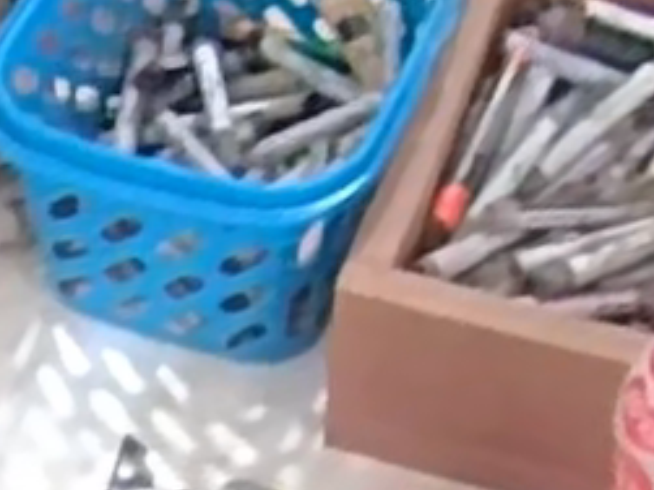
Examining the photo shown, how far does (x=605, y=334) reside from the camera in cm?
68.5

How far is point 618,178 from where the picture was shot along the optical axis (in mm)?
810

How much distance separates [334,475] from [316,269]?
8.7 cm

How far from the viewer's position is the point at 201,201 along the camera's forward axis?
2.410ft

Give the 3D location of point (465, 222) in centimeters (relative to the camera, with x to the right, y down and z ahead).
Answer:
(5.9, -0.9, 76.1)

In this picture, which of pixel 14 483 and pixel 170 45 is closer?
pixel 14 483

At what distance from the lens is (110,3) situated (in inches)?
33.16

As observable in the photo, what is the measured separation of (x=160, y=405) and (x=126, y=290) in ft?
0.170

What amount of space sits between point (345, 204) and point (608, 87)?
16.5 cm

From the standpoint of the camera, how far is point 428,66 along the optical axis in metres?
0.757

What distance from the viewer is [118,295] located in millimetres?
777

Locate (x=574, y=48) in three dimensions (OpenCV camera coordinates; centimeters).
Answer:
(11.4, -9.0, 82.4)

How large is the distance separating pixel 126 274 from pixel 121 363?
0.140 feet

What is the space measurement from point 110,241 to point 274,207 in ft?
0.282

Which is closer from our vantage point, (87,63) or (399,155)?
(399,155)

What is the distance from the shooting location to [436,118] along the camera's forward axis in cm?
76.7

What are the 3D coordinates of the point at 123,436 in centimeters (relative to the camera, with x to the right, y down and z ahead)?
(-8.7, 8.2, 76.0)

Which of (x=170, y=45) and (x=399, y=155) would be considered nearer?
(x=399, y=155)

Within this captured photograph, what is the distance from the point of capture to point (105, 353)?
79.2 centimetres

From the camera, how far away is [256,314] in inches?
30.36

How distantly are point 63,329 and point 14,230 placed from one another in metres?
0.051
